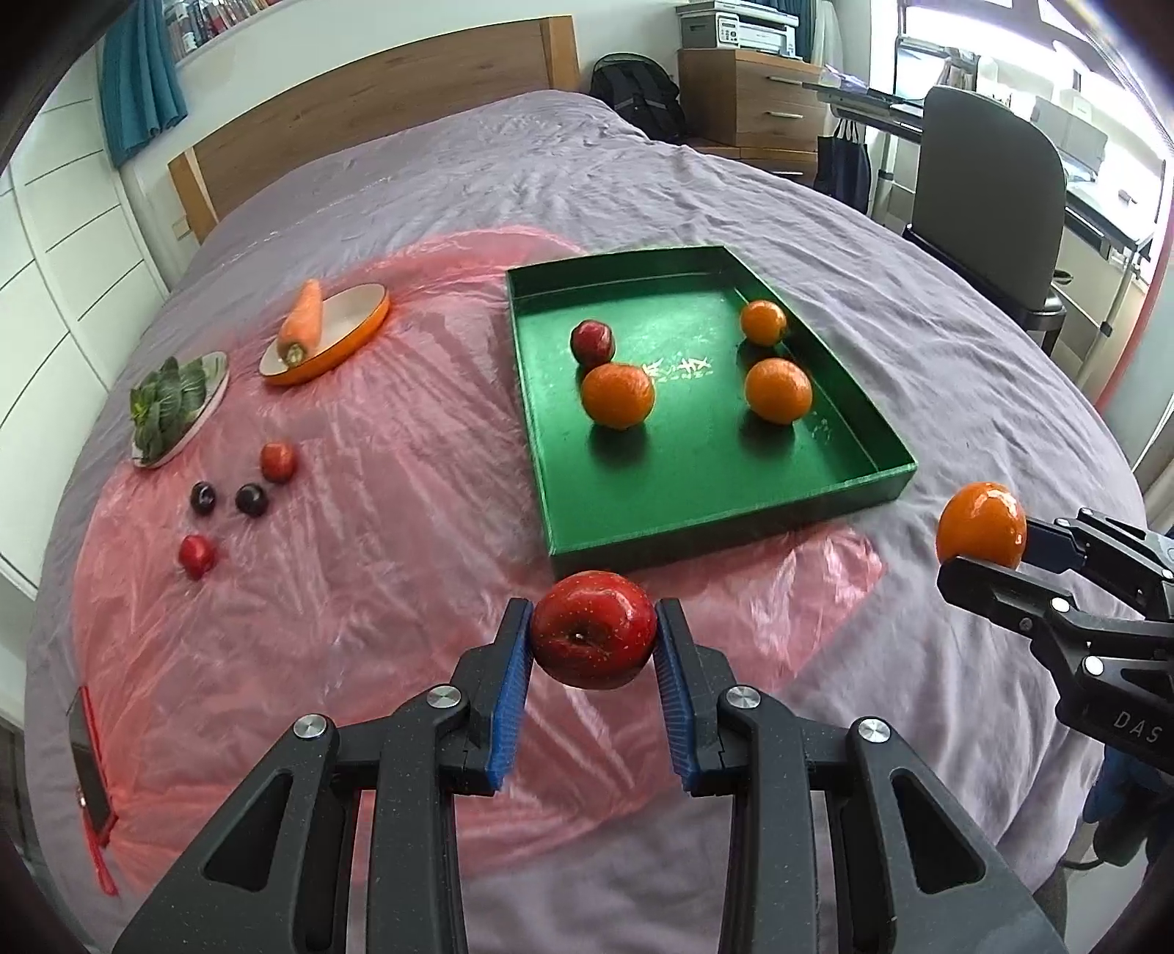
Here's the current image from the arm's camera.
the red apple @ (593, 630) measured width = 1.2 inches
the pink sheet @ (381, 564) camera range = 9.3 inches
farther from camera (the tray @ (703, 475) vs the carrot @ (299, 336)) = The carrot
